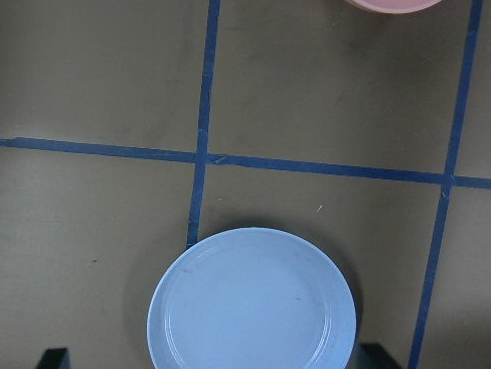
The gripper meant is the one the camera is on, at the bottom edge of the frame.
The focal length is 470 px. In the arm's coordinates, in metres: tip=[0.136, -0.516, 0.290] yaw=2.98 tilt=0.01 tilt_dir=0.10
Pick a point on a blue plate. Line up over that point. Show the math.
Blue plate: at (252, 323)
Going straight down, the gripper lands at: (190, 218)
Gap right in the picture: about 0.060 m
Gap up in the picture: about -0.109 m
Picture right, in the arm's axes = (cos(yaw), sin(yaw)) = (cos(2.98), sin(2.98)) = (-0.987, 0.161)
Picture up, in the arm's axes = (-sin(yaw), cos(yaw)) = (-0.161, -0.987)
Move = gap right * picture right + gap up * picture up = 0.060 * (-0.987, 0.161) + (-0.109) * (-0.161, -0.987) = (-0.042, 0.117) m
New position = tip + move = (0.136, -0.516) + (-0.042, 0.117) = (0.094, -0.399) m
Length of the move = sqrt((-0.042)^2 + 0.117^2) = 0.124 m
Lined up to begin with (within 0.02 m)? 0.124 >= 0.02, so no
